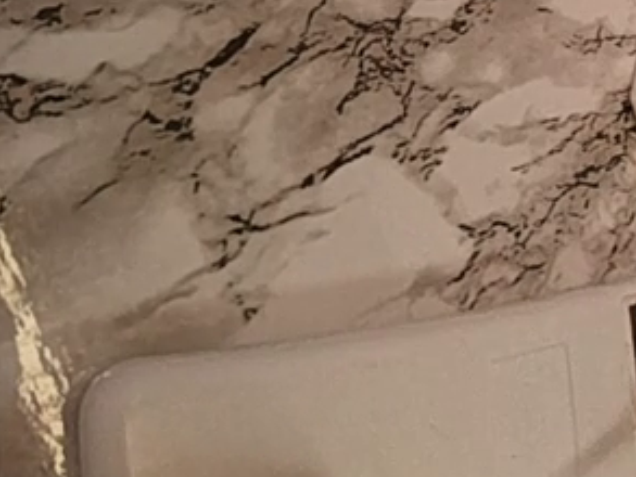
1. Guess how far the point at x=424, y=53 is from the lens.
About 14.6 cm from the camera.
2. Guess how far the point at x=576, y=239 is from the lens.
About 15.8 cm from the camera.
3. Guess how far the point at x=205, y=187 is from the lens.
About 12.0 cm from the camera.
4. Guess how far the point at x=146, y=111 is from the lens.
About 11.7 cm from the camera.
5. Guess how far the point at x=600, y=131 is from the lens.
About 16.8 cm from the camera.
